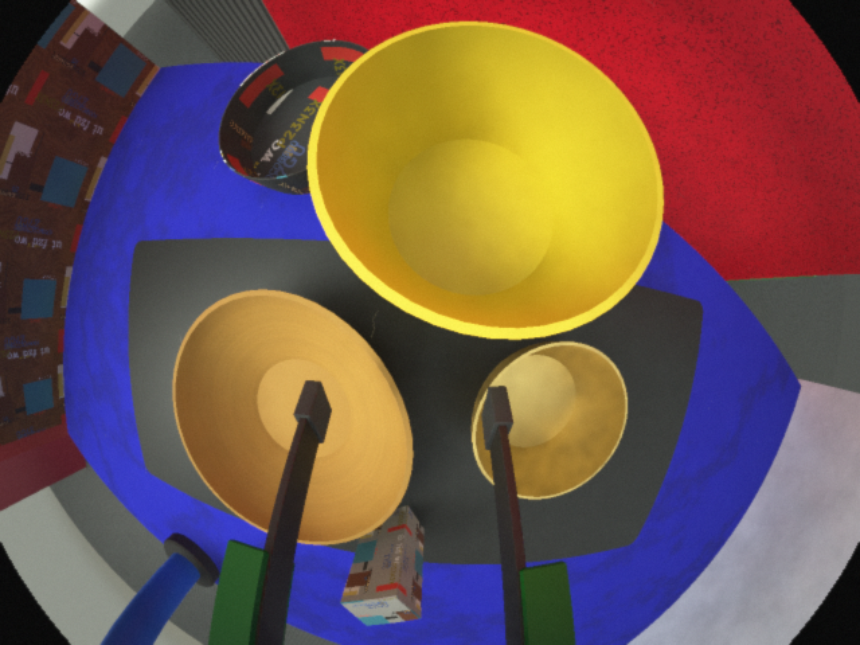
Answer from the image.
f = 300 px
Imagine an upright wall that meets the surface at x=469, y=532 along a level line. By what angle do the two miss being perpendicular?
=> 0°.
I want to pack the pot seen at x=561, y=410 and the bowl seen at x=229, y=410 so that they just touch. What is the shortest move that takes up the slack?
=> 0.034 meters.
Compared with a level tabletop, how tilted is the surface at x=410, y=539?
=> 90°.
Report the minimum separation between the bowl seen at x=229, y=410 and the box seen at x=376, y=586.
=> 0.022 meters.
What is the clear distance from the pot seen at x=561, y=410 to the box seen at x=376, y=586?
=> 0.080 meters.
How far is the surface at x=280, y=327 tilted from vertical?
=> 46°.
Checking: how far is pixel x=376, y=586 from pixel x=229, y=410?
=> 0.167 meters.
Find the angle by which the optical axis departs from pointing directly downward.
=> 3°.
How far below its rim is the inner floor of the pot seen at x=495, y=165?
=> 0.100 meters.
